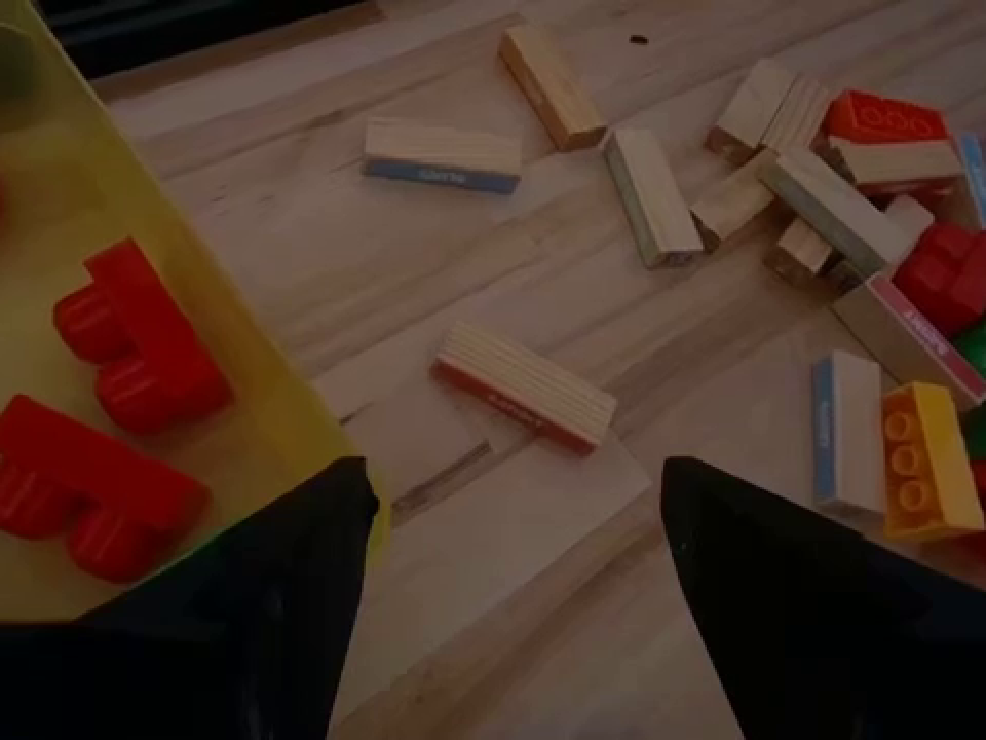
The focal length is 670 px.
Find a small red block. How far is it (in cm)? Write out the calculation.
Position in the image: (120, 321)
Endpoints: (92, 281), (183, 421)
Span in the image = √((183 - 92)² + (421 - 281)²) = 167 px
Actual span ≈ 5.9 cm
Distance = focal length · actual span / span in the image = 670 · 5.9 / 167 = 23.7 cm
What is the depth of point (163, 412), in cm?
23.2
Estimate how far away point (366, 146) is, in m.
0.306
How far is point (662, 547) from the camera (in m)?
0.271
